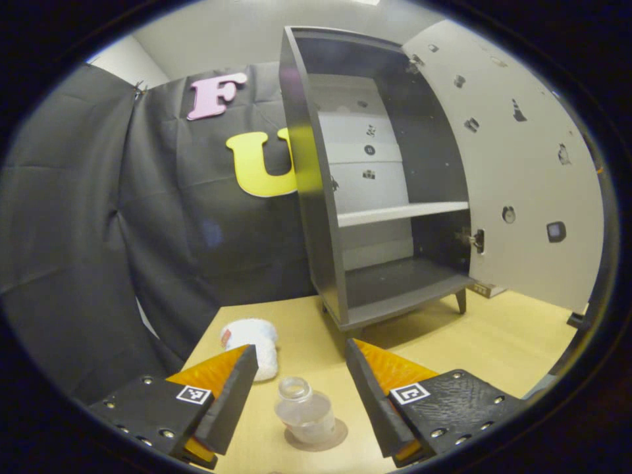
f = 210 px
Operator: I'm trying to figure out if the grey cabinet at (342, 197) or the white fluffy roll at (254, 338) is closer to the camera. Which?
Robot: It looks like the white fluffy roll is nearer.
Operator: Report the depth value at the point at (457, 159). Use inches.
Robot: 16.2 inches, roughly.
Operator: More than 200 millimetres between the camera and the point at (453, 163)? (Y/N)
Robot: Y
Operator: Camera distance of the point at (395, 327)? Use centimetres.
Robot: The point at (395, 327) sits about 49.7 centimetres away.
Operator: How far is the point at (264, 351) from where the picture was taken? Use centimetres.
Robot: It's about 36.3 centimetres away.
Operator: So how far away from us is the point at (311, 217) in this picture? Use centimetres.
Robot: Roughly 49.4 centimetres from the viewpoint.
